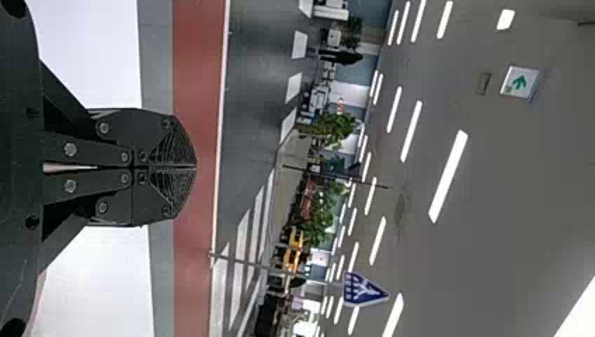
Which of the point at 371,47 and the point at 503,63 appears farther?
the point at 371,47

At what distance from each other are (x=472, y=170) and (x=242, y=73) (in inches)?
110.75

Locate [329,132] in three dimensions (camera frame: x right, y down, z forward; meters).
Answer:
(0.934, -1.027, 9.063)

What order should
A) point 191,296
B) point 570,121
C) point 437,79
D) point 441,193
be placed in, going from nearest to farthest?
point 570,121 < point 191,296 < point 441,193 < point 437,79

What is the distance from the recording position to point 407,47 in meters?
8.227

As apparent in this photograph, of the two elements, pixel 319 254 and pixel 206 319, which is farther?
pixel 319 254

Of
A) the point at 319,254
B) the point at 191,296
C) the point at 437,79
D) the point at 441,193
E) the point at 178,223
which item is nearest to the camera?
the point at 178,223

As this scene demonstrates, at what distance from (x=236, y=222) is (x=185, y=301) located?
1.449 metres

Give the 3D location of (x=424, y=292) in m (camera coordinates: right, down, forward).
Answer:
(1.654, 1.639, 3.940)

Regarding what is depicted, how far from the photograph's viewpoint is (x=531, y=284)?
2.145m

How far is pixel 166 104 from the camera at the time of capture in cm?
208.7

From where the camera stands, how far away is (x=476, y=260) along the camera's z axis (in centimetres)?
290.0

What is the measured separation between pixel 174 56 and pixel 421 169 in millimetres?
4260

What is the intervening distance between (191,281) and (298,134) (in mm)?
5960

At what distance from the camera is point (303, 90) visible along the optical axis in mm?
8970

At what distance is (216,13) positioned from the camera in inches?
101.42

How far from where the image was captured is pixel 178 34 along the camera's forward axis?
205.3cm

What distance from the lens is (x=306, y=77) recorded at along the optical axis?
9107 mm

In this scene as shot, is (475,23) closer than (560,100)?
No

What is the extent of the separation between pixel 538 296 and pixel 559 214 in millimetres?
584

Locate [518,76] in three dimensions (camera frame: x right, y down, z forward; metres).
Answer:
(1.805, -0.741, 2.458)

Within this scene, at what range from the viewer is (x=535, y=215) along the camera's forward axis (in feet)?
7.340

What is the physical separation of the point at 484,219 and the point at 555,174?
0.895 m
